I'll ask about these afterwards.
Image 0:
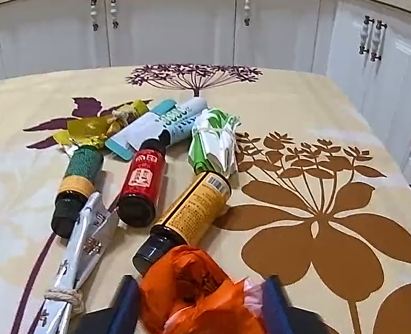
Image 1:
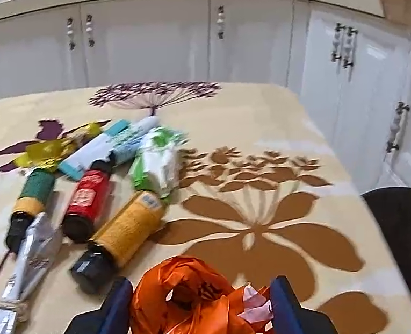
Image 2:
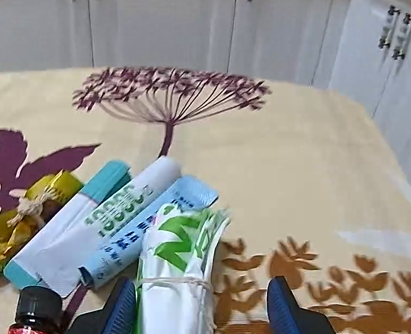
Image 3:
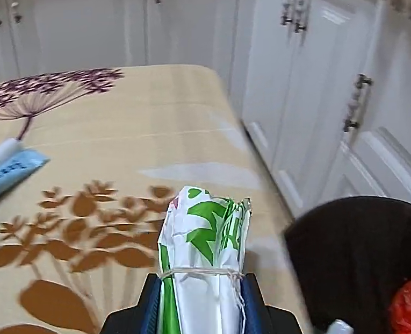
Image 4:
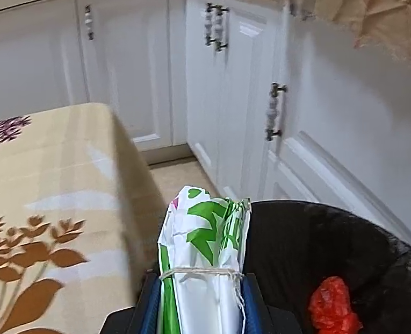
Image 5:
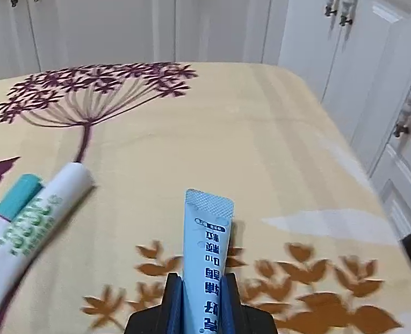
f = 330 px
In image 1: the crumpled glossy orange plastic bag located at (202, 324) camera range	9.6 cm.
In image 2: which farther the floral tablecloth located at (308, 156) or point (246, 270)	The floral tablecloth located at (308, 156).
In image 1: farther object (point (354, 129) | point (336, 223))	Point (354, 129).
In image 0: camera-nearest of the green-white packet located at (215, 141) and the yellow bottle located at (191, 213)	The yellow bottle.
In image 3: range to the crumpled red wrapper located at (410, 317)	28.4 cm.
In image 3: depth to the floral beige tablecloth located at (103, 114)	26.6 cm.
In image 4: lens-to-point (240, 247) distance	12.1 cm.
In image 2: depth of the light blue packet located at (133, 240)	14.1 cm.
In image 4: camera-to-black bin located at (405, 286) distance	27.0 cm.
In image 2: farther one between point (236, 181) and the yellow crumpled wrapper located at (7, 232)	Point (236, 181).
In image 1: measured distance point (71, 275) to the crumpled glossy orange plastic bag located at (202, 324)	9.6 cm.
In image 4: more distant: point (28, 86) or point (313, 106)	Point (28, 86).
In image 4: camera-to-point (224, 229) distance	12.4 cm.
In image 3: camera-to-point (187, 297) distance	10.1 cm.
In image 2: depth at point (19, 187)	18.4 cm.
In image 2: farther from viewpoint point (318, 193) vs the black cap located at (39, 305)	Point (318, 193).
